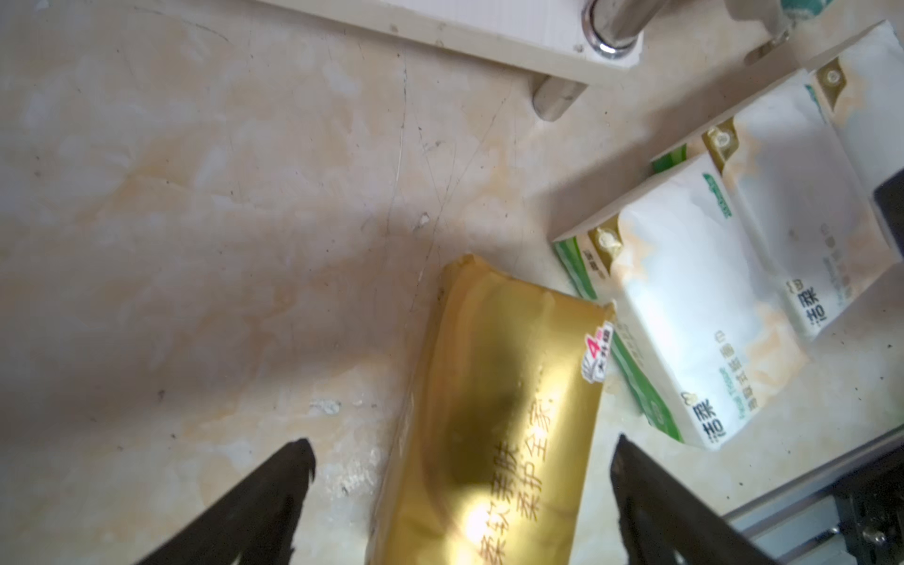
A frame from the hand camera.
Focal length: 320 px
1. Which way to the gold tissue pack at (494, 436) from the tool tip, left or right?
right
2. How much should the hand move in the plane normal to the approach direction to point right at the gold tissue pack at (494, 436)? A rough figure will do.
right 2 cm / down 2 cm
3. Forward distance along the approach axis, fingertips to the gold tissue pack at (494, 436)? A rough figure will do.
2 cm
